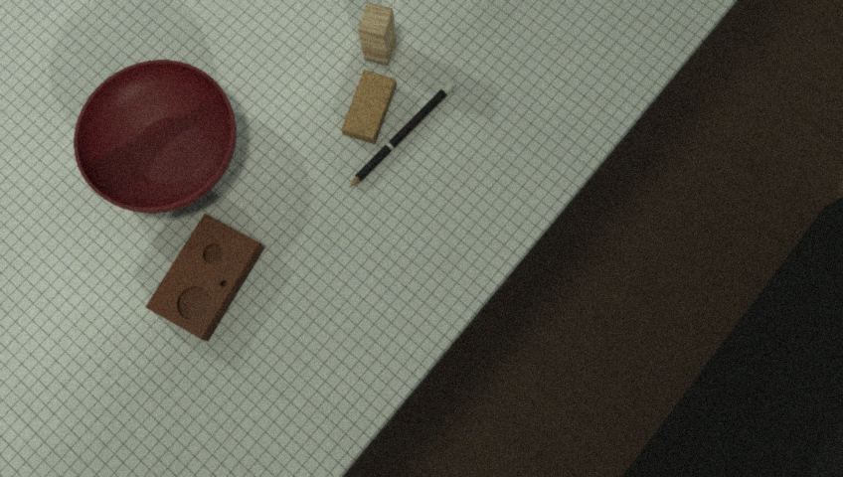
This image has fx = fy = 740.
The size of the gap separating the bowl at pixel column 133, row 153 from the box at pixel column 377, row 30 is 4.6 inches.
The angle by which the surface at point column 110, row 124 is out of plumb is 50 deg.
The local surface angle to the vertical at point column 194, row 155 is 90 deg.
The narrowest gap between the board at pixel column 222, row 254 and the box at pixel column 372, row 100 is 4.6 inches.
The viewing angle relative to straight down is 14 deg.
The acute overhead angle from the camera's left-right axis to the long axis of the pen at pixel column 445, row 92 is 47 deg.
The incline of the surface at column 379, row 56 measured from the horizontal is 90 deg.
